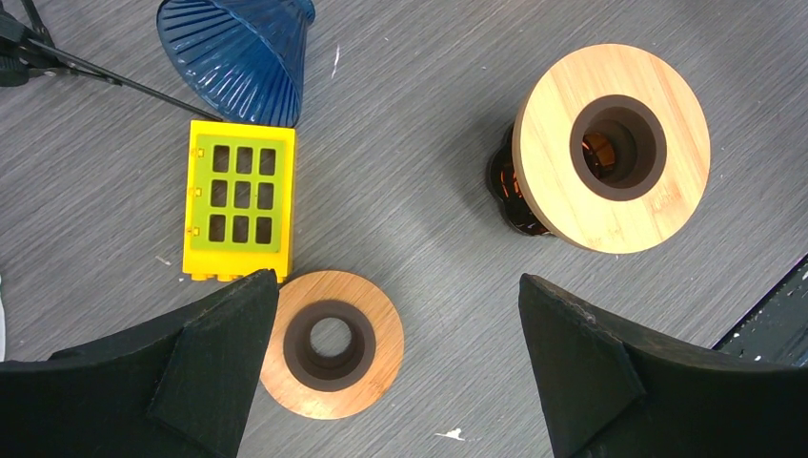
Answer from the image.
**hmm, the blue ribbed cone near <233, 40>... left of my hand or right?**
left

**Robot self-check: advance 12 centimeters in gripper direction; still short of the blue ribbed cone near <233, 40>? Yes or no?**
yes

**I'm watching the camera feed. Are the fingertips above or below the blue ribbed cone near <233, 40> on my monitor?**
below

